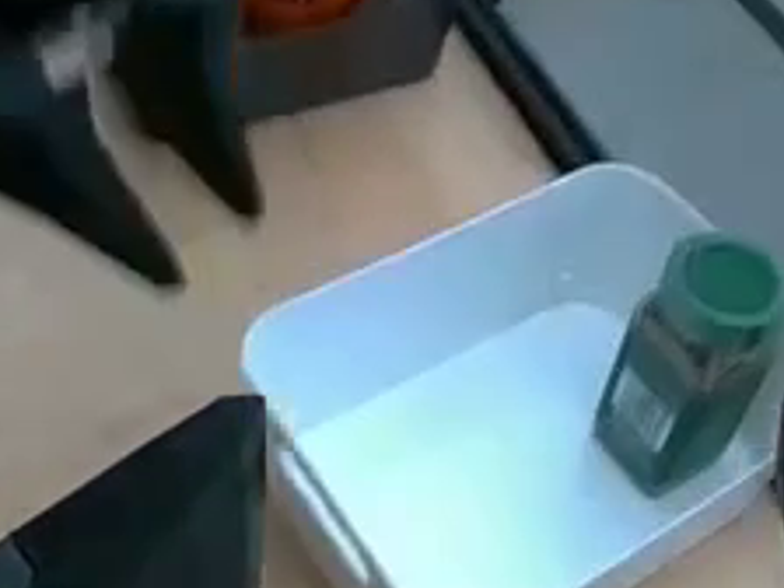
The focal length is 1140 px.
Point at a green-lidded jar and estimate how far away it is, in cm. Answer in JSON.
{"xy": [698, 351], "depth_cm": 39.3}
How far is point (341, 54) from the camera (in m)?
0.585
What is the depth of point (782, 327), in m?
0.393
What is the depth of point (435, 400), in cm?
47.9
